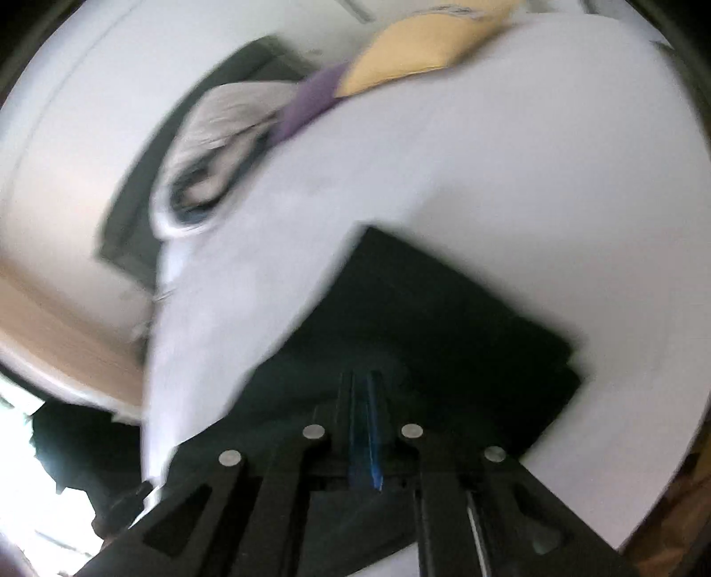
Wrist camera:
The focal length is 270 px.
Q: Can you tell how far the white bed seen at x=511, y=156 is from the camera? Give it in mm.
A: Around 155 millimetres.
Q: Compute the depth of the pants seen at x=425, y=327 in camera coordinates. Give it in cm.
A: Around 14.3 centimetres.
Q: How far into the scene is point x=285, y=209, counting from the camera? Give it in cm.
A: Around 40.1 centimetres.
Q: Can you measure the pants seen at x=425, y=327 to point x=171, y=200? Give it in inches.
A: Around 38.6 inches.
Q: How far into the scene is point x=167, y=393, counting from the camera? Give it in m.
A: Around 0.478 metres.
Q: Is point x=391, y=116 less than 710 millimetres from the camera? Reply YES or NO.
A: YES.
